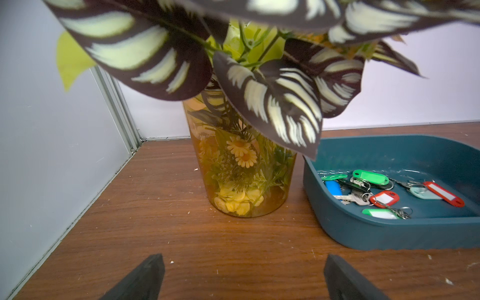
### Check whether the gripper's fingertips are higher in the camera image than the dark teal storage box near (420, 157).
no

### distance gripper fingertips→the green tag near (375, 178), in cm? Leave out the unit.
29.6

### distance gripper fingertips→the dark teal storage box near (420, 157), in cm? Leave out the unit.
40.3

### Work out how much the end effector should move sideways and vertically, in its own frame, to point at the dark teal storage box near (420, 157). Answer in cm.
right: 33.5 and down: 4.6

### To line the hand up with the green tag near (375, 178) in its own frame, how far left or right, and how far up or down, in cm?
right: 22.8 and down: 6.3

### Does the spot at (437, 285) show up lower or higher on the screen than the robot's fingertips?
lower

